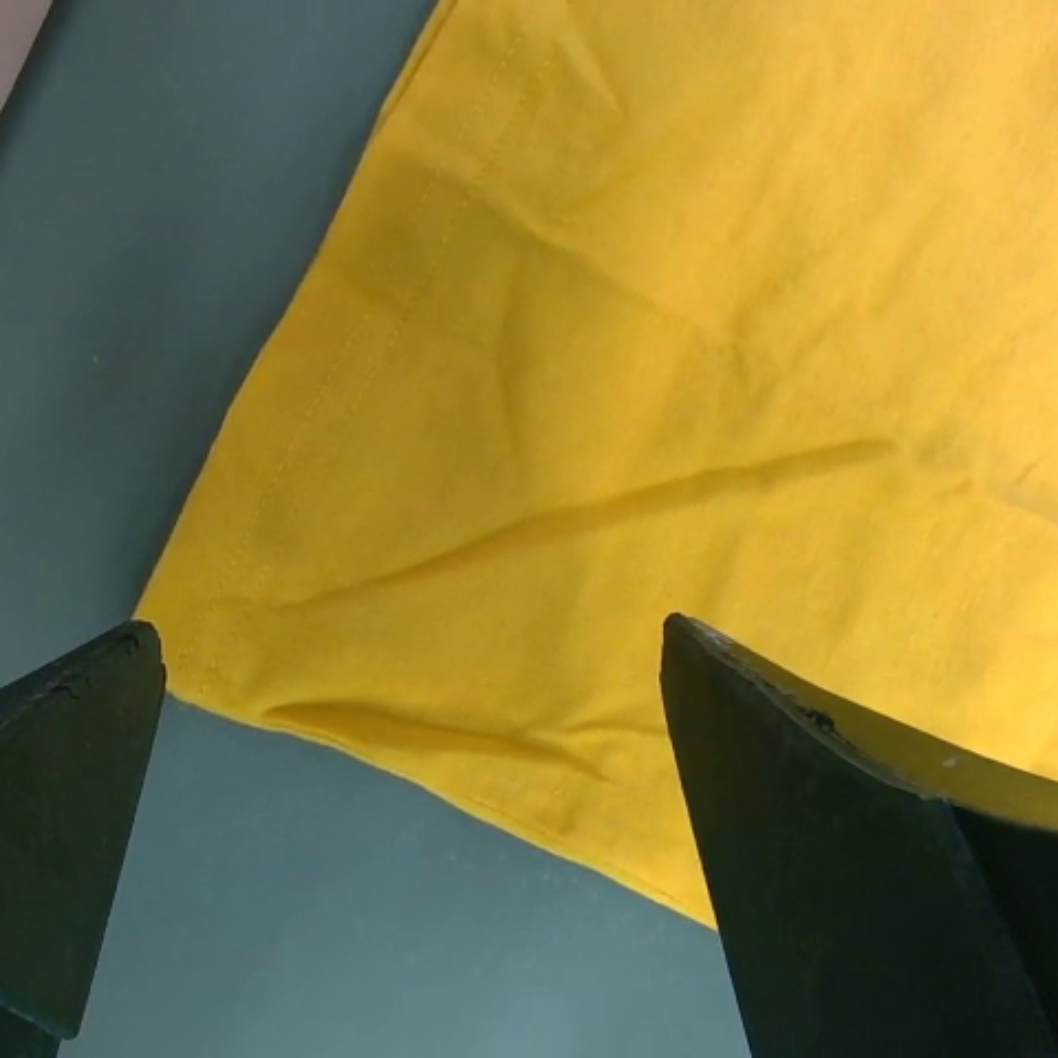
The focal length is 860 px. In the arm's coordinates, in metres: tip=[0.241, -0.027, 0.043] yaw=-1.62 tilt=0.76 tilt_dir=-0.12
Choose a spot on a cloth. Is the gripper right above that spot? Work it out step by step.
Cloth: pixel (691, 309)
Where the gripper would land: (399, 610)
Error right in the picture: about 0.057 m
Error up in the picture: about 0.060 m
Picture right, in the arm's axes = (cos(yaw), sin(yaw)) = (cos(-1.62), sin(-1.62)) = (-0.049, -0.999)
Picture up, in the arm's axes = (-sin(yaw), cos(yaw)) = (0.999, -0.049)
Move = error right * picture right + error up * picture up = 0.057 * (-0.049, -0.999) + 0.060 * (0.999, -0.049) = (0.057, -0.060) m
Target = tip + move = (0.241, -0.027) + (0.057, -0.060) = (0.298, -0.087) m
Distance to move = sqrt(0.057^2 + (-0.060)^2) = 0.083 m
Lined up (within 0.02 m)? 0.083 >= 0.02, so no
